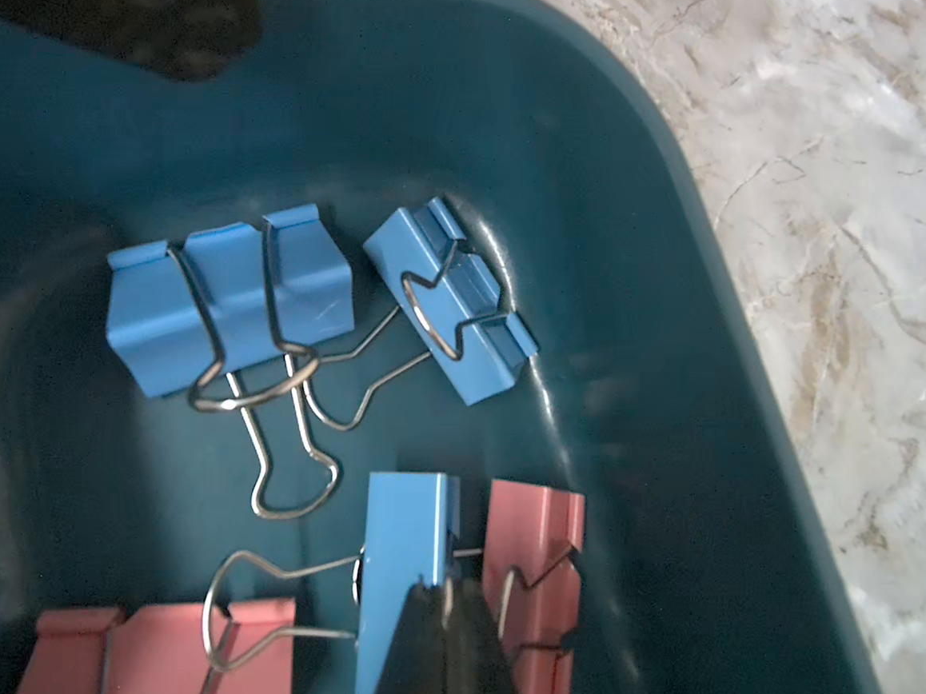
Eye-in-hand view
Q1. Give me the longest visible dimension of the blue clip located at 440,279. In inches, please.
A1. 2.0

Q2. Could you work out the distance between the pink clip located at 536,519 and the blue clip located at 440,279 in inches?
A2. 2.3

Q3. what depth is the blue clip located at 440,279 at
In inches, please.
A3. 5.4

